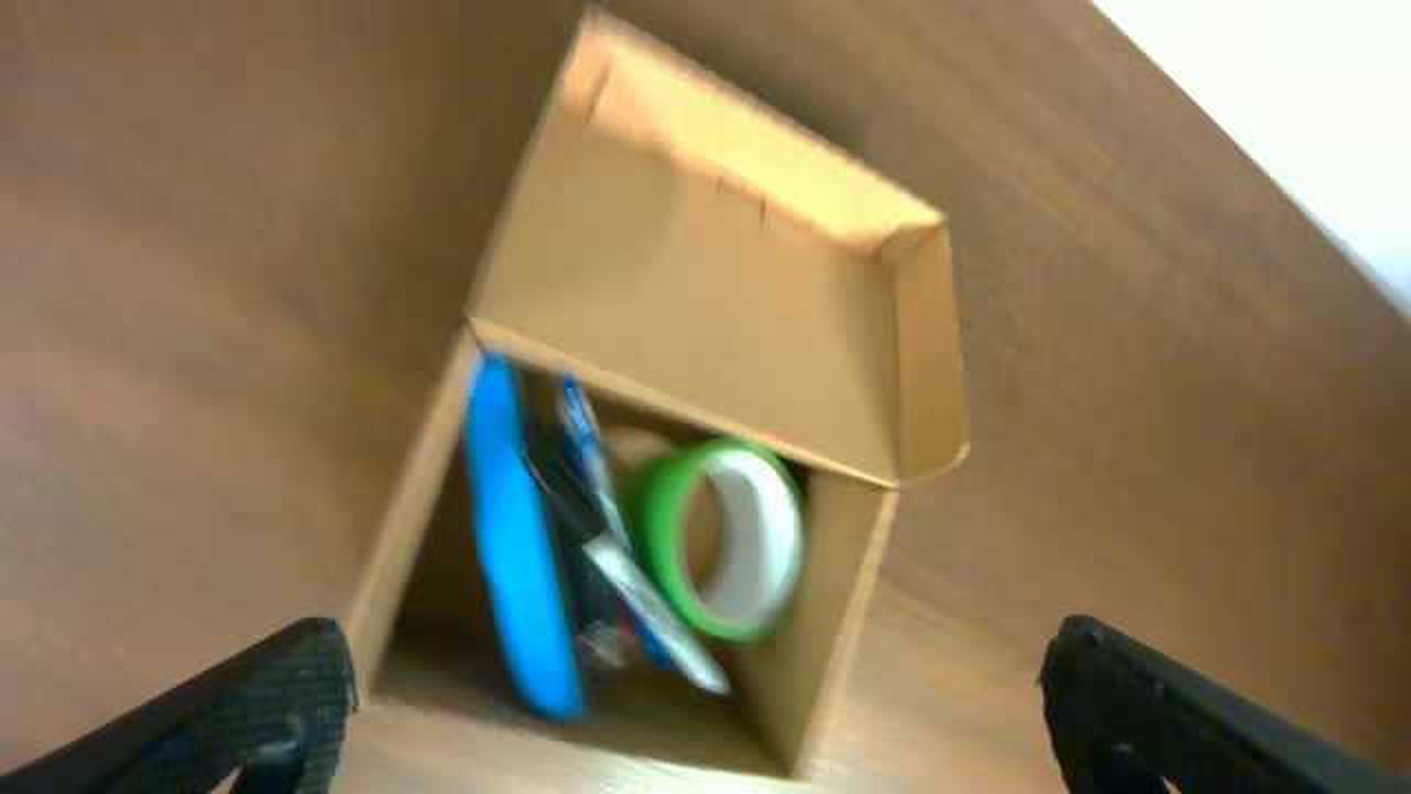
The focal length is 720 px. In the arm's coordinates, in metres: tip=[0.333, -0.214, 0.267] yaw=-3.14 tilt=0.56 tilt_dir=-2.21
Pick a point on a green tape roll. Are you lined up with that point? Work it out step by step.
Green tape roll: pixel (737, 603)
Spot straight below the gripper: (524, 475)
Gap right in the picture ≈ 0.106 m
Gap up in the picture ≈ -0.069 m
Picture right, in the arm's axes = (cos(yaw), sin(yaw)) = (cos(-3.14), sin(-3.14)) = (-1.000, -0.002)
Picture up, in the arm's axes = (-sin(yaw), cos(yaw)) = (0.002, -1.000)
Move = gap right × picture right + gap up × picture up = 0.106 × (-1.000, -0.002) + (-0.069) × (0.002, -1.000) = (-0.106, 0.069) m
New position = tip + move = (0.333, -0.214) + (-0.106, 0.069) = (0.227, -0.145) m
Length of the move = √((-0.106)² + 0.069²) = 0.126 m
Lined up (within 0.02 m)? 0.126 ≥ 0.02, so no
